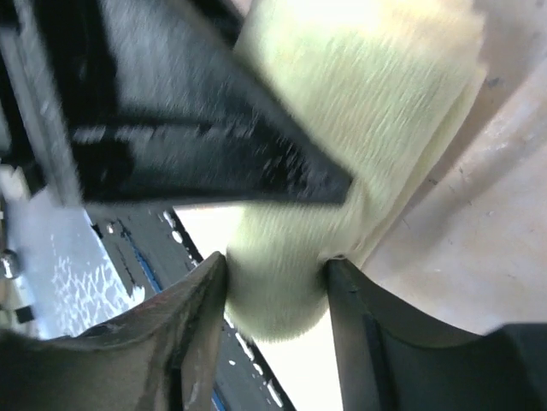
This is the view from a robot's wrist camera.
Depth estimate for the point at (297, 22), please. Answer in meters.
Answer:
The distance from the camera to the point at (297, 22) is 0.10 meters.
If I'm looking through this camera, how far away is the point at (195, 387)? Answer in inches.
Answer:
The camera is separated from the point at (195, 387) by 4 inches.
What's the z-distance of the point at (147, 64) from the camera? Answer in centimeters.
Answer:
The point at (147, 64) has a depth from the camera of 10 centimeters.
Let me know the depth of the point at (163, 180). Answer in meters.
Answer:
The point at (163, 180) has a depth from the camera of 0.11 meters.
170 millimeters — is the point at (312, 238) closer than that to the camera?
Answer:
Yes.
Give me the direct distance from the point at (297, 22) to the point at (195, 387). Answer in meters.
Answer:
The distance from the point at (297, 22) to the point at (195, 387) is 0.10 meters.
